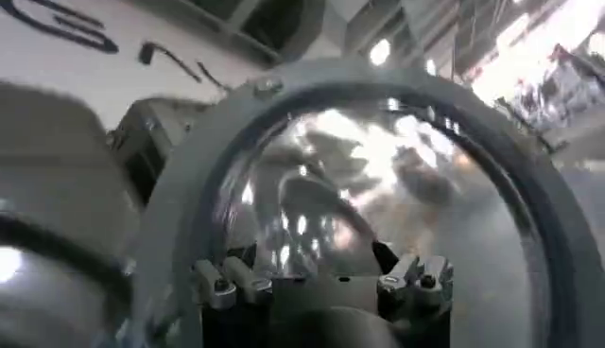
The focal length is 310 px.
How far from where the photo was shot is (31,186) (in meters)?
0.325

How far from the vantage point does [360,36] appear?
530.4 cm

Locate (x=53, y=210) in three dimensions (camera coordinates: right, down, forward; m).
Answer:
(-0.258, 0.033, 0.319)

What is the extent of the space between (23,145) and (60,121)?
67mm

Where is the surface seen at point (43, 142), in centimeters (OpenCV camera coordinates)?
(-31.7, -4.4, 37.8)

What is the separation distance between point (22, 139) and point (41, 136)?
0.020 meters

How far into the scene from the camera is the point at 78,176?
0.376 m

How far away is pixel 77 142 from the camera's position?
0.411 metres

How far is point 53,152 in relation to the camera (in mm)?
377

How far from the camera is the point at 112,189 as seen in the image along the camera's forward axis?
15.51 inches

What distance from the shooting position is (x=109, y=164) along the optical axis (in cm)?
42.1

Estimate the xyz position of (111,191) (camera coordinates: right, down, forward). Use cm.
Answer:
(-24.1, 1.7, 38.9)

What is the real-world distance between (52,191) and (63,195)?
11 mm

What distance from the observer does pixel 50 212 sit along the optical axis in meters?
0.315

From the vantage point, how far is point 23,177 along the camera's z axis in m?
0.329
